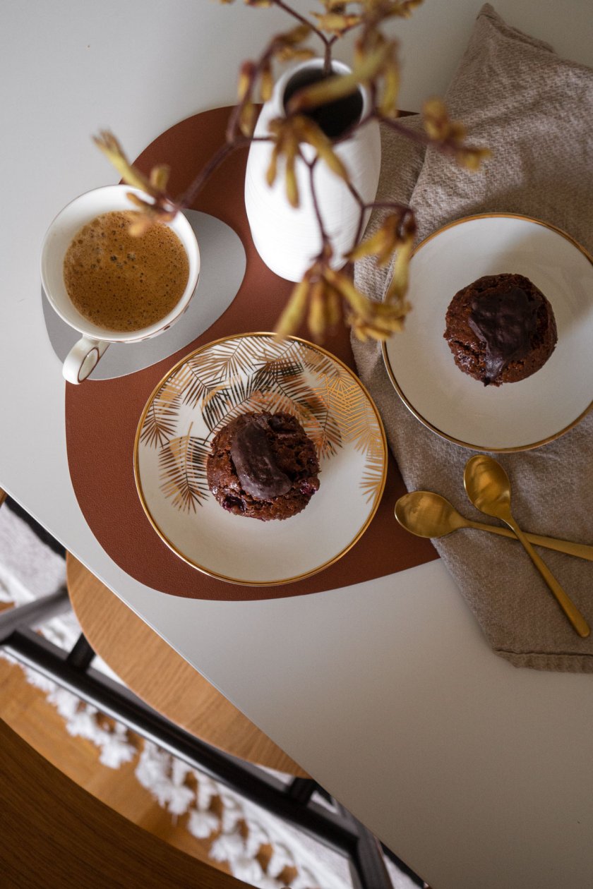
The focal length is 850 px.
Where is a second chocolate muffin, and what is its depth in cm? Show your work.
Location: (500, 329)
Opposite edges: (455, 361), (545, 297)
Size in the image = sqrt((545 - 455)^2 + (361 - 297)^2) = 110 px
True size: about 6.7 cm
Depth = focal length * true size / size in the image = 850 * 6.7 / 110 = 51.8 cm
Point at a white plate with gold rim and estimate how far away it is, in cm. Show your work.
Location: (234, 396)
Opposite edges: (134, 468), (385, 445)
Size in the image = sqrt((385 - 134)^2 + (468 - 445)^2) = 252 px
True size: about 15.8 cm
Depth = focal length * true size / size in the image = 850 * 15.8 / 252 = 53.3 cm
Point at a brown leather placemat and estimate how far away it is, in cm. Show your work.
Location: (130, 393)
Opposite edges: (176, 126), (222, 595)
Size in the image = sqrt((222 - 176)^2 + (595 - 126)^2) = 471 px
True size: about 30.1 cm
Depth = focal length * true size / size in the image = 850 * 30.1 / 471 = 54.3 cm
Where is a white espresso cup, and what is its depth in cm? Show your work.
Location: (58, 290)
Opposite edges: (85, 379), (116, 185)
Size in the image = sqrt((116 - 85)^2 + (379 - 185)^2) = 196 px
True size: about 11.7 cm
Depth = focal length * true size / size in the image = 850 * 11.7 / 196 = 50.7 cm
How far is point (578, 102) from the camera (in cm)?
54.6
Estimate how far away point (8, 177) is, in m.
0.559
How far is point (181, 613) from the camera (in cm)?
53.8
